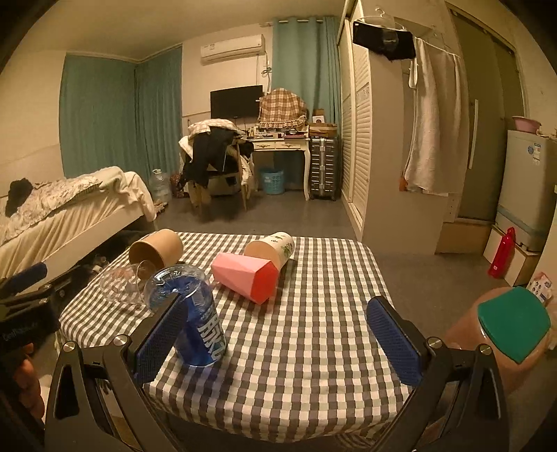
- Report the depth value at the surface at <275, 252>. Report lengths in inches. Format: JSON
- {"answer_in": 13.3}
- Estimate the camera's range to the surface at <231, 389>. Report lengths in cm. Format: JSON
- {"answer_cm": 18.2}
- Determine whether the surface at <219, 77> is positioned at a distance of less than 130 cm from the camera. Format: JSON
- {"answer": false}
